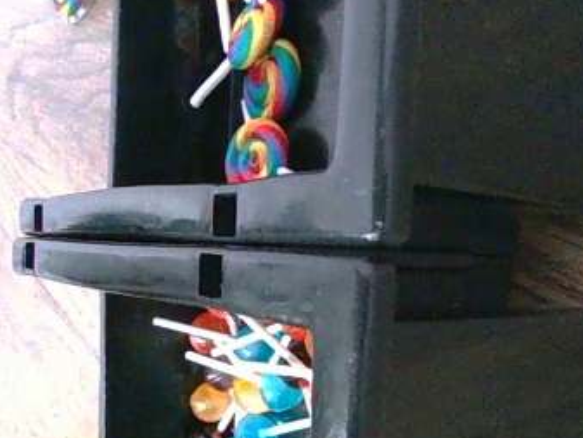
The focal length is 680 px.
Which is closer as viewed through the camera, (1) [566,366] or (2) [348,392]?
(2) [348,392]

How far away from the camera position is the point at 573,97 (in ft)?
0.41

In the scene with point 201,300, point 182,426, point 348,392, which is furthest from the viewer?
point 182,426

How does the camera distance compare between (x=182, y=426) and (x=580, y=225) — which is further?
(x=182, y=426)

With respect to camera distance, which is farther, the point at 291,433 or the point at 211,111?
the point at 211,111

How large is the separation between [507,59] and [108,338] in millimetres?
165

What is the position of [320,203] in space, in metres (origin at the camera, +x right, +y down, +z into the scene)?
(0.004, -0.002, 0.091)

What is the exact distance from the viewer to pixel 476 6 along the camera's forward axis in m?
0.10

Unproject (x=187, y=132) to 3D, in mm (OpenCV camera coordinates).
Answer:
(-36, -30, 244)

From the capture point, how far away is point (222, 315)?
22.7cm

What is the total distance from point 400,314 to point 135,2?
0.566ft

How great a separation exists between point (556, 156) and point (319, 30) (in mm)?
113

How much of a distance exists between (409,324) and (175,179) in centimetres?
15.8

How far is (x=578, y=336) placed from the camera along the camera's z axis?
0.13 meters

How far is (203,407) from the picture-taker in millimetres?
232

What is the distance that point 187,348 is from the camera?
0.24 m

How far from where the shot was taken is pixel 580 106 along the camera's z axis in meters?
0.13

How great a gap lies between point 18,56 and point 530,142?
41.8 cm

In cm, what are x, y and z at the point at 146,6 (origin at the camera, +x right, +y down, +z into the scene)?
(-4.8, -7.1, 23.8)

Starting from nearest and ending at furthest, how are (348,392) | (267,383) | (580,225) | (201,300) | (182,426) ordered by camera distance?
(348,392), (201,300), (580,225), (267,383), (182,426)

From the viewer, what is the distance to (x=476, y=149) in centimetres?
10.6

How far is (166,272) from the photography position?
118 mm
